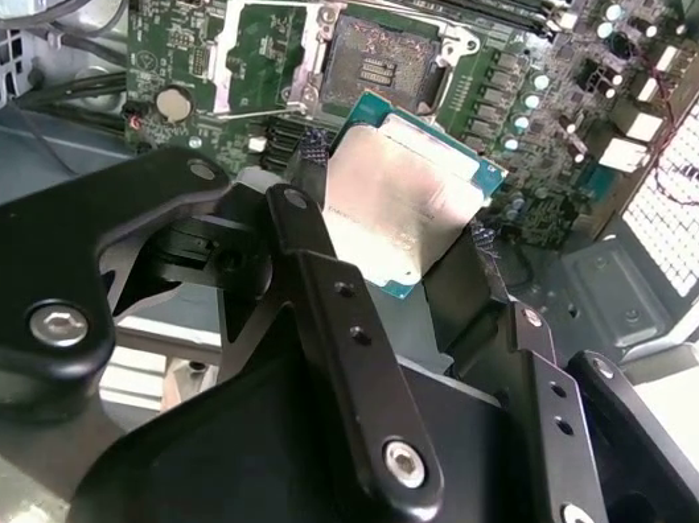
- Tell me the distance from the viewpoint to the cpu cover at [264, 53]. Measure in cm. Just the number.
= 29.7
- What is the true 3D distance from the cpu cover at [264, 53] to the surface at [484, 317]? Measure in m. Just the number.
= 0.230
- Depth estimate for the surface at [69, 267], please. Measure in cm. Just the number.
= 6.9
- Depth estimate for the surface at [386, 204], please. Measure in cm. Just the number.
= 14.4
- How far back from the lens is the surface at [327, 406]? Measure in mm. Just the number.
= 69
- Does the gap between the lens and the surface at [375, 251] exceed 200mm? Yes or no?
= no
